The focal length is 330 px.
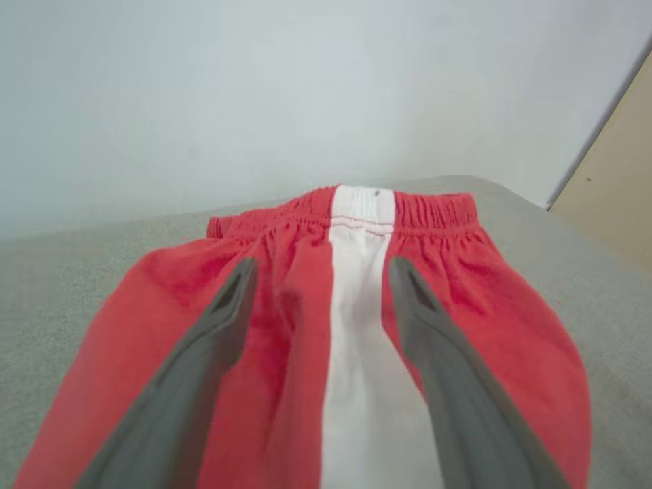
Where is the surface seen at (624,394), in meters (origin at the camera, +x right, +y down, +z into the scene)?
(0.224, 0.113, 0.234)

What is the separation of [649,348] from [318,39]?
1.643 ft

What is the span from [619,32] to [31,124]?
115.5cm

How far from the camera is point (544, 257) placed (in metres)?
0.37

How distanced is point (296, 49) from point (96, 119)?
9.98 inches

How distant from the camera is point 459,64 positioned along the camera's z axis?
1.948 feet

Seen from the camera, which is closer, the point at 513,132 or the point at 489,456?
the point at 489,456

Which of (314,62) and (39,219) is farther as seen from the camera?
(314,62)

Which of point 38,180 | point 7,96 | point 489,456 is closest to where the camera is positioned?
point 489,456

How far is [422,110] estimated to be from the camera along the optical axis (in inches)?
24.13

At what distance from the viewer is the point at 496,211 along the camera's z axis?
1.476ft

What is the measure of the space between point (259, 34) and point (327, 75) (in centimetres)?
11.1

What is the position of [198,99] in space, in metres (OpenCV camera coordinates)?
(-0.155, -0.177, 0.402)

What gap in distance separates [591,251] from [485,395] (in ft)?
1.60

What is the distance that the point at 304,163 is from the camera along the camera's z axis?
539 mm

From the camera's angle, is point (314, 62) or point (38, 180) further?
point (314, 62)

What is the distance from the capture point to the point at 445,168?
2.458 feet

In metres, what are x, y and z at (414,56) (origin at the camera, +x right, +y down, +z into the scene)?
(0.142, -0.301, 0.533)

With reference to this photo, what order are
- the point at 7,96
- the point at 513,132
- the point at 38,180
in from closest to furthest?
the point at 7,96, the point at 38,180, the point at 513,132

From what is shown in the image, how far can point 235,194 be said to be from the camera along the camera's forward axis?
50.3cm

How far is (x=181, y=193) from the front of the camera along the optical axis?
0.46 meters

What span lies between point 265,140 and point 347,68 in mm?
159

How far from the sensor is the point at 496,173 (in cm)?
87.8
